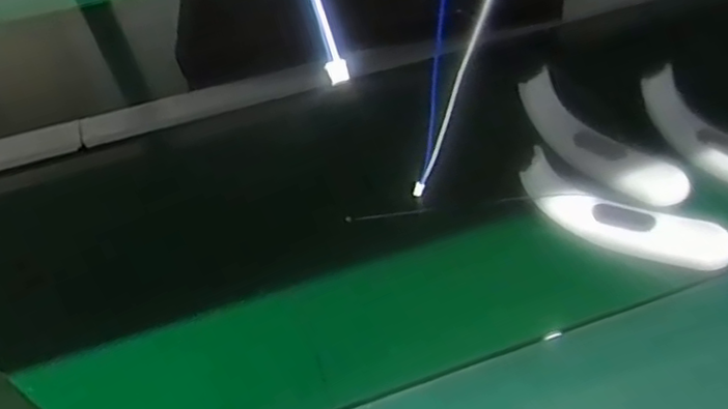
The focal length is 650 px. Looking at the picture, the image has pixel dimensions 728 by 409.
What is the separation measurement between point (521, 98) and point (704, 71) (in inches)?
7.11

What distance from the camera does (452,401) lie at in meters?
0.51

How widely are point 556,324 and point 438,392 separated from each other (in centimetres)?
21.7

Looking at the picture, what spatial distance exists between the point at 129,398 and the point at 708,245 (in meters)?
0.55

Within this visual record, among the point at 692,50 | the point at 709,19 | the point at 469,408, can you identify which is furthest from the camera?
the point at 692,50

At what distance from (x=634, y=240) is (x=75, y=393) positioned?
0.53 m

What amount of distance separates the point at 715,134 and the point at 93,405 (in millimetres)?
674

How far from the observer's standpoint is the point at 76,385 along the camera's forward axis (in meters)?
0.60

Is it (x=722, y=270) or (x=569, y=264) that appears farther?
(x=569, y=264)

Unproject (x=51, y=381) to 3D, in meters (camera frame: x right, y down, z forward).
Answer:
(-0.278, 0.158, 0.592)

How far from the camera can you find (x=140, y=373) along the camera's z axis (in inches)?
24.08

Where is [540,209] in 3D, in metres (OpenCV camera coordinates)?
(0.172, 0.005, 0.621)

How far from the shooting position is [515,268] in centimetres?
65.6

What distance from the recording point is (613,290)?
0.62 m

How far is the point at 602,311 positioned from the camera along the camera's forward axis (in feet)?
2.06

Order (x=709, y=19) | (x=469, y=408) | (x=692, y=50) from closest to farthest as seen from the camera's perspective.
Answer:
1. (x=469, y=408)
2. (x=709, y=19)
3. (x=692, y=50)

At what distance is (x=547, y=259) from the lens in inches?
25.00

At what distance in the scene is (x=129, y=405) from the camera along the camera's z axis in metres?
0.61

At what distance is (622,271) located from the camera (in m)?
0.61

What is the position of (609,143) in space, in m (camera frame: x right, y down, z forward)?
(0.261, -0.065, 0.679)

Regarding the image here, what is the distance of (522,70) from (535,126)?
0.06 meters
